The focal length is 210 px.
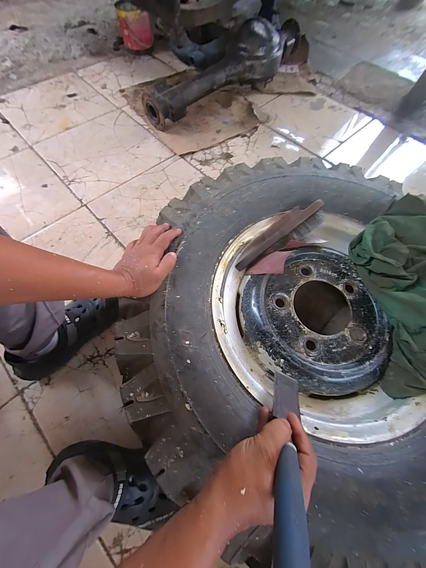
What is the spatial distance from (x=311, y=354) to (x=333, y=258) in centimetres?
21.8

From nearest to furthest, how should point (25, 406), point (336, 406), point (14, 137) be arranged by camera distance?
point (336, 406) < point (25, 406) < point (14, 137)

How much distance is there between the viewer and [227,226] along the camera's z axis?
450mm

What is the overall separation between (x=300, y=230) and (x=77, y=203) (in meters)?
0.718

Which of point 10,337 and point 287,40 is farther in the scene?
point 287,40

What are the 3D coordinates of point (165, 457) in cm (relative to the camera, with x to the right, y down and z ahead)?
(-6.6, 24.0, 29.3)

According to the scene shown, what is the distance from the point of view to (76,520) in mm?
226

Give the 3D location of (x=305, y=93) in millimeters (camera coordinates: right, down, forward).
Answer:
(454, -931, 1037)

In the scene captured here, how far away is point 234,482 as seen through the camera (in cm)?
20.5

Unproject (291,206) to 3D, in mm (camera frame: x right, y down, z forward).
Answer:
(182, -178, 488)

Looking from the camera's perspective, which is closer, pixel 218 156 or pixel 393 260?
pixel 393 260

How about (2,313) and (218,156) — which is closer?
(2,313)

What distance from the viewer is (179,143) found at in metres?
0.858

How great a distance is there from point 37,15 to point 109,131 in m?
1.357

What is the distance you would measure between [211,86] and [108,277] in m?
1.052

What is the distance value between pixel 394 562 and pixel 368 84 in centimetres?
172.0

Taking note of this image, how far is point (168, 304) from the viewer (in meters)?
0.364

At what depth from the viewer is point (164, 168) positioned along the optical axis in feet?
2.630

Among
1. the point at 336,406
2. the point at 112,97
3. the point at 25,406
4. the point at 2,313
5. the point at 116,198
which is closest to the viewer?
the point at 2,313

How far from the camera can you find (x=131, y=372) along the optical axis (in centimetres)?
36.4

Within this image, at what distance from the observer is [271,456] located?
21.5 centimetres

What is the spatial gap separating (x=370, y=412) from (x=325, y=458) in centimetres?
13.8

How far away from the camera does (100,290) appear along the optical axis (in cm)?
30.8
